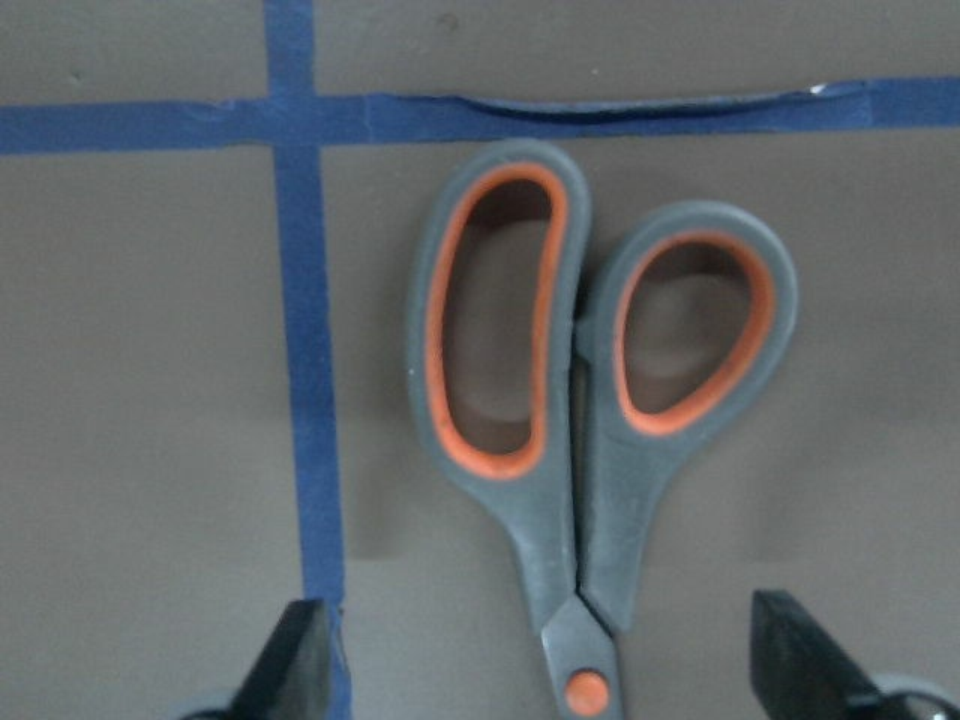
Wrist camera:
Query: Give the sideways, vertical and forward/back distances from the fingertips to the scissors near <578, 501>.
Result: You'd move 0.9 cm to the right, 2.8 cm up and 0.4 cm back.
